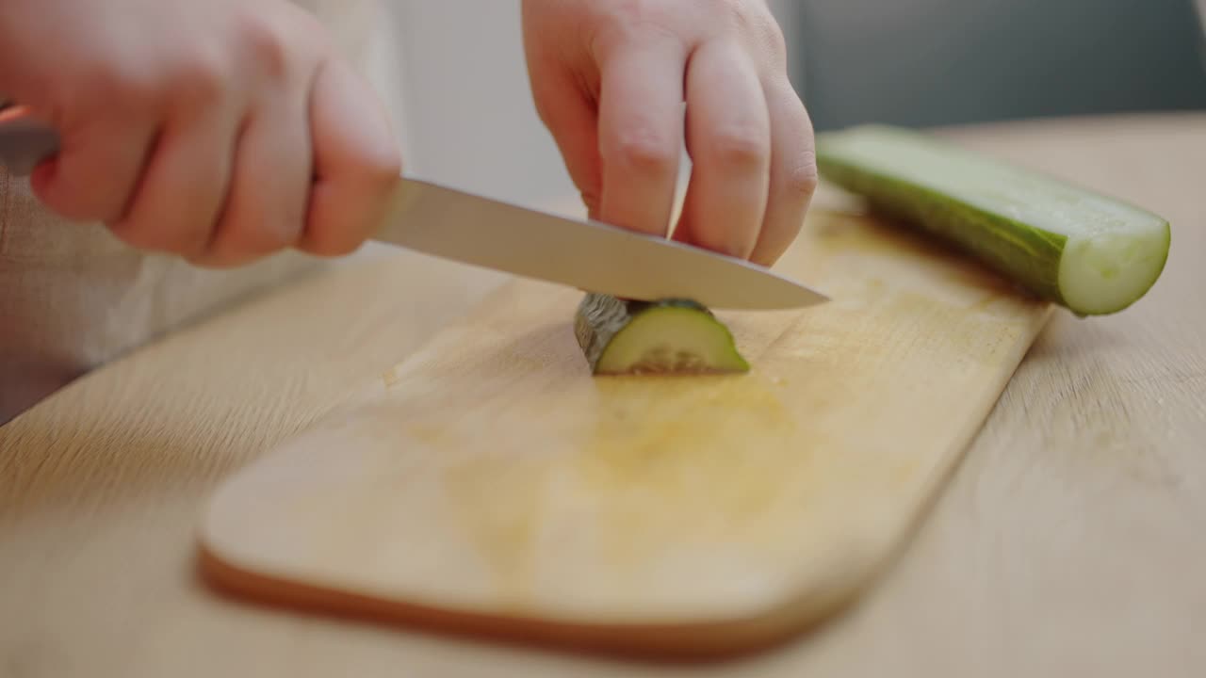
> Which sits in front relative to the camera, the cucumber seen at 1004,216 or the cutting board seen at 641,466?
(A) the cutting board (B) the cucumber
(A)
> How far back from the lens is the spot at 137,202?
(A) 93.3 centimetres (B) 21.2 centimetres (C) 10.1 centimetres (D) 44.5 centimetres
(D)
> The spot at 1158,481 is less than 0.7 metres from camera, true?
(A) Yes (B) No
(A)
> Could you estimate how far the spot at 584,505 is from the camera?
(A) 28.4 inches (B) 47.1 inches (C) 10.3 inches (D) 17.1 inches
(D)
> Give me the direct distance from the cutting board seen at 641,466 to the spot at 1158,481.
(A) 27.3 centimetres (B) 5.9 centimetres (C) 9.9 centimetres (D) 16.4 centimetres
(D)
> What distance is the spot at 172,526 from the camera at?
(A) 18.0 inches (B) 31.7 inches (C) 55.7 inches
(A)
